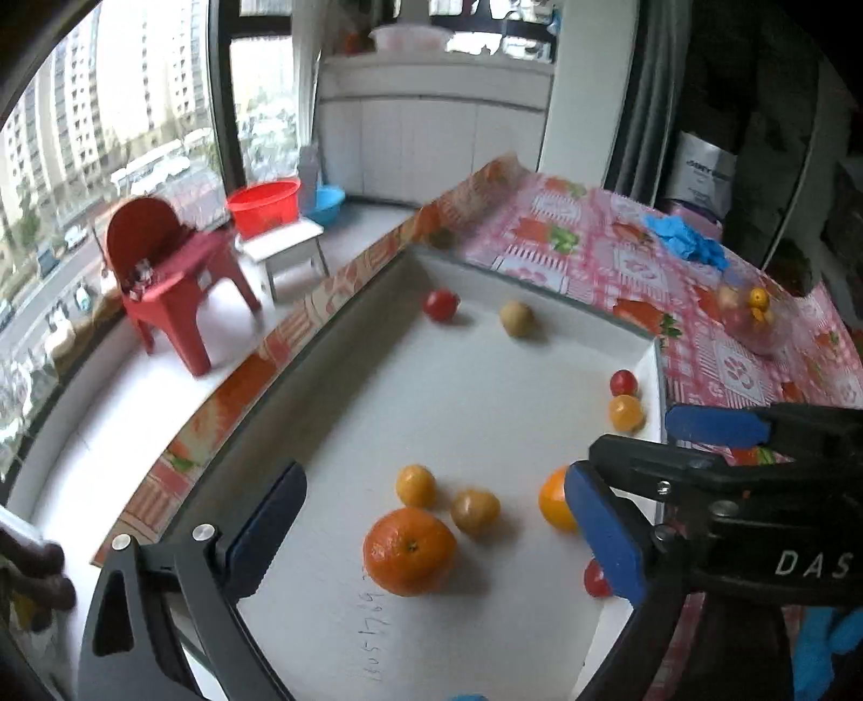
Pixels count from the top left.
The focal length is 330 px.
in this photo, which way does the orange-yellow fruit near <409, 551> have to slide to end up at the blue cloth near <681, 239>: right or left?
right

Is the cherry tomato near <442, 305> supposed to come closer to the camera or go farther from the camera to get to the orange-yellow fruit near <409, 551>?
closer

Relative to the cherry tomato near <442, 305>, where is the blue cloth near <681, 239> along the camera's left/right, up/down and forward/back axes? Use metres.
right 0.384, then up 0.159, then forward 0.156

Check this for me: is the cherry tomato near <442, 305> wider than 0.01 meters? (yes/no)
Yes.

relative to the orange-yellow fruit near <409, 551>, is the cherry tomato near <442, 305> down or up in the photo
up

